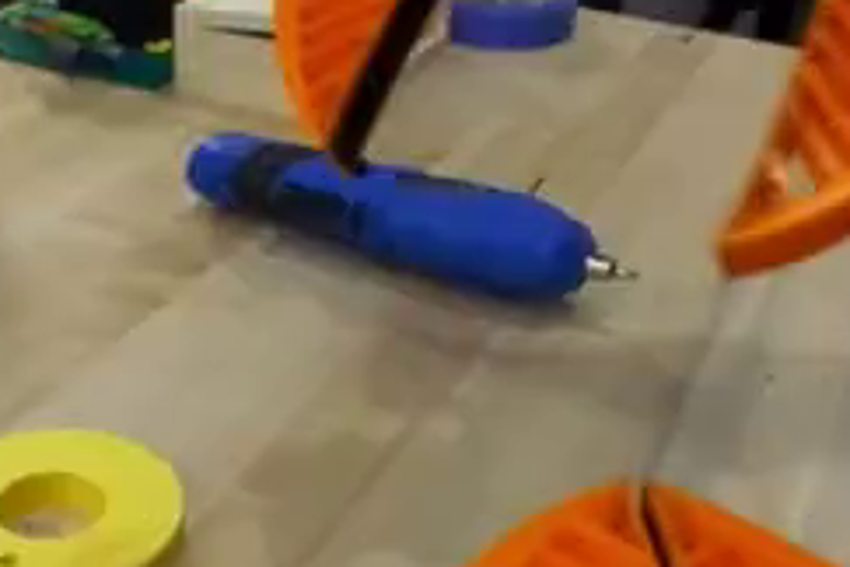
### Can you estimate how wide the blue screwdriver at (393,218) actually is? No need to be exact. Answer in a sentence.
For the blue screwdriver at (393,218), the width is 2 inches.

### What is the length of the blue screwdriver at (393,218) at its widest or tallest, whichever is longer? No need to be exact. Answer in a sentence.
Taking its longest dimension, the blue screwdriver at (393,218) measures about 8 inches.

### What's the z-distance of the blue screwdriver at (393,218) from the camera? No need to be exact. Answer in a sentence.
The distance from the camera to the blue screwdriver at (393,218) is 23 inches.

